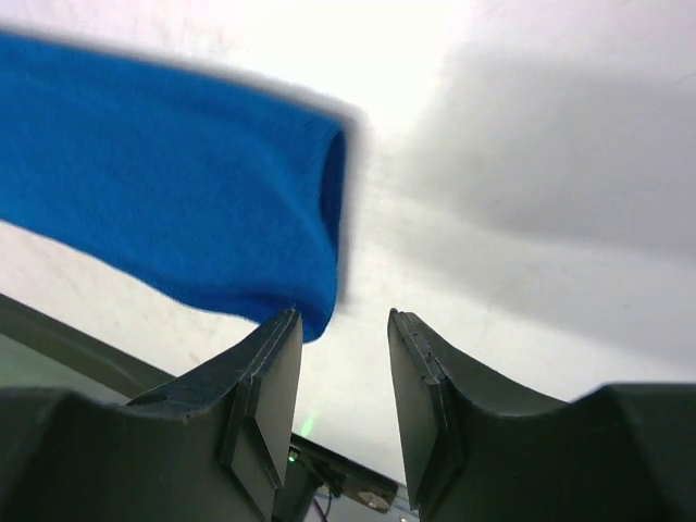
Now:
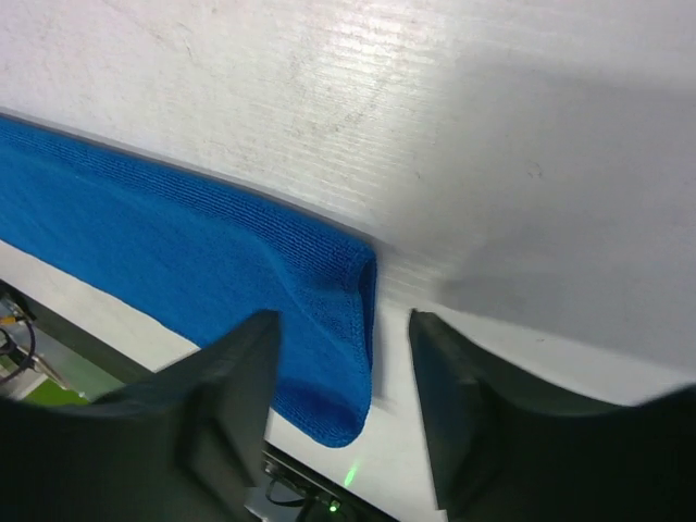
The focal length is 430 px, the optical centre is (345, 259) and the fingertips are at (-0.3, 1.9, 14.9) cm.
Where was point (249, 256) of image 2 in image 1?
[217, 151]
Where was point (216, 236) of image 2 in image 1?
[183, 133]
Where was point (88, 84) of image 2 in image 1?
out of view
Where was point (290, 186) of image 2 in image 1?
[266, 68]
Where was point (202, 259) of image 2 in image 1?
[165, 166]
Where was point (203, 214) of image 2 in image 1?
[173, 105]
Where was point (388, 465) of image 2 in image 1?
[350, 392]
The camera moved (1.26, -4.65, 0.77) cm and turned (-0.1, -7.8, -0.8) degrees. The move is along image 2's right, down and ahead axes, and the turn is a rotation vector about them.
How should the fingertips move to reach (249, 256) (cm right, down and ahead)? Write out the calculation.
In image 1: (217, 151)
Lens distortion: small
Without the rotation = (217, 151) rotated by (0.1, 7.8, 0.8) degrees = (280, 152)
Disparity in y = 152 - 256 = -104 px
Pixels from centre = 152 - 259 = -107 px
Depth = (focal length * move down - pixels from centre * move ahead) / disparity = (430 * (-4.65) - (-107) * 0.77) / (-104) = (-1999.5 - (-82.39)) / (-104) = -1917.11 / (-104) = 18.4 cm
Right of the camera = (x - centre x) * depth / focal length = (249 - 345) * 18.4 / 430 = -4.1 cm
Down from the camera = (y - centre y) * depth / focal length = (256 - 259) * 18.4 / 430 = -0.1 cm
Offset = (right, down, depth) - fingertips = (-4.1, -0.1, 18.4) - (-0.3, 1.9, 14.9) = (-3.8, -2.0, 3.5) cm
If I closed now, would that point be between the fingertips? no
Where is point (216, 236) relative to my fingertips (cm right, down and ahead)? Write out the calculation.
In image 1: (183, 133)
Lens distortion: small
Without the rotation = (183, 133) rotated by (0.1, 7.8, 0.8) degrees = (249, 135)
Disparity in y = 135 - 236 = -101 px
Pixels from centre = 135 - 259 = -124 px
Depth = (focal length * move down - pixels from centre * move ahead) / disparity = (430 * (-4.65) - (-124) * 0.77) / (-101) = (-1999.5 - (-95.48)) / (-101) = -1904.02 / (-101) = 18.9 cm
Right of the camera = (x - centre x) * depth / focal length = (216 - 345) * 18.9 / 430 = -5.7 cm
Down from the camera = (y - centre y) * depth / focal length = (236 - 259) * 18.9 / 430 = -1.0 cm
Offset = (right, down, depth) - fingertips = (-5.7, -1.0, 18.9) - (-0.3, 1.9, 14.9) = (-5.4, -2.9, 4.0) cm
If I closed now, would that point be between the fingertips? no
